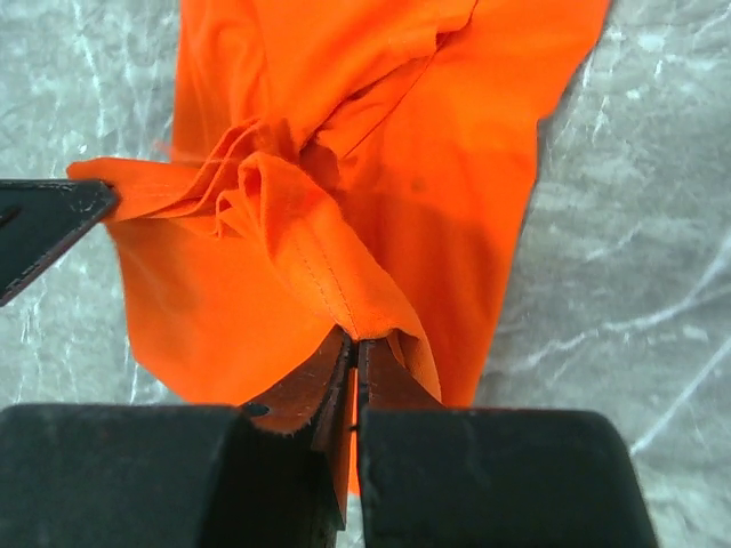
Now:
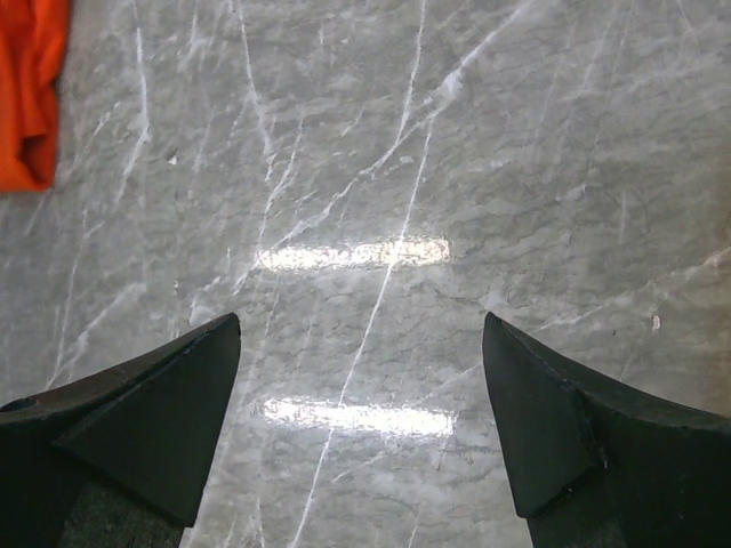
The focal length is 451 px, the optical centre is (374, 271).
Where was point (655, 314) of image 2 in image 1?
out of view
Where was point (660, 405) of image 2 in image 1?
on the gripper
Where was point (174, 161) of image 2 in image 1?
hidden
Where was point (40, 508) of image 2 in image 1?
on the gripper
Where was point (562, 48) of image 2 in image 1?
out of view
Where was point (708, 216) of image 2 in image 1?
out of view
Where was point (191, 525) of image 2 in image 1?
on the gripper
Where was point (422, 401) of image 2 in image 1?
out of view
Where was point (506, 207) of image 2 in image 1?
out of view
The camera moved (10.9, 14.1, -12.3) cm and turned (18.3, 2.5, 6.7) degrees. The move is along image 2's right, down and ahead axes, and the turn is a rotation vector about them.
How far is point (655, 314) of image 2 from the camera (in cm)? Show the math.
Same point in image 1: out of view, so can't triangulate
Depth ≈ 24.2 cm
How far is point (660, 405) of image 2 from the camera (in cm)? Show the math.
Same point in image 1: it moves with the camera, so can't triangulate
Depth ≈ 7.8 cm
